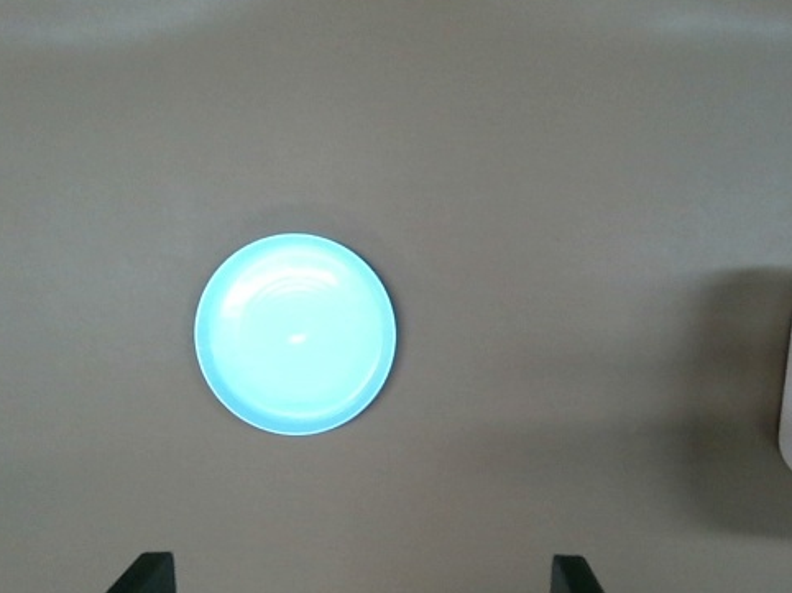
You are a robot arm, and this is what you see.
(1) I'm about to grab the blue plate at <298, 335>. How wide is it? Reply in plain English.
Solution: That'd be about 18.8 centimetres.
